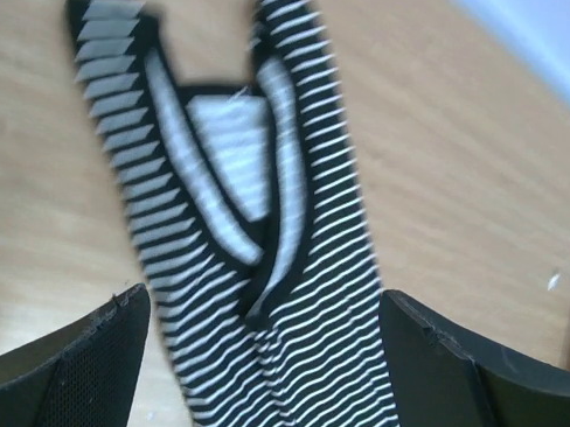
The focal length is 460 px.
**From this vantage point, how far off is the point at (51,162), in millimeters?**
254 millimeters

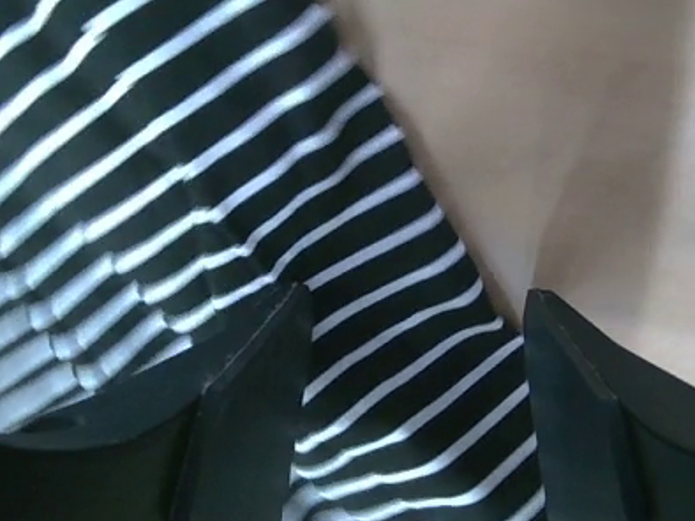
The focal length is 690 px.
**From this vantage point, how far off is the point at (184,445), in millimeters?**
79 millimeters

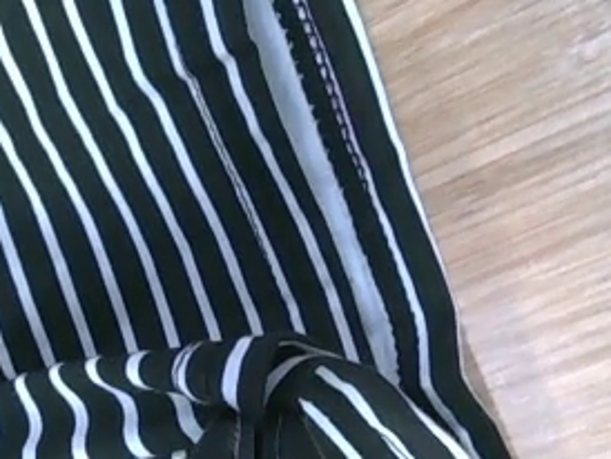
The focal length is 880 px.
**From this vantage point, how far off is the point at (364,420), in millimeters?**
179 millimeters

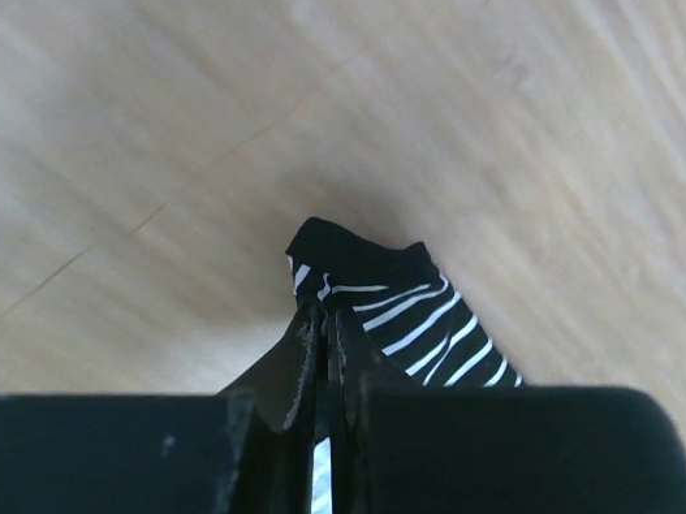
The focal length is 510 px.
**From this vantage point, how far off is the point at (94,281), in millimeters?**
134 millimeters

